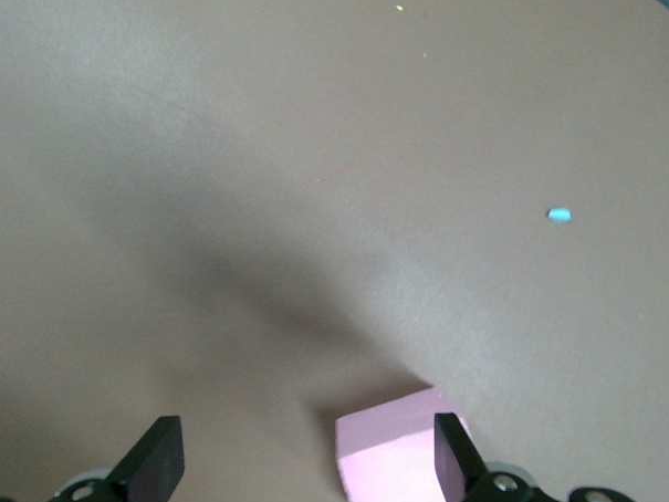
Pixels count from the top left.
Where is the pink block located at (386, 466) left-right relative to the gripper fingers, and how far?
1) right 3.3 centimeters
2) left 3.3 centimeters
1)
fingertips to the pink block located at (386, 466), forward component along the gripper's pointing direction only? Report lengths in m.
0.027 meters
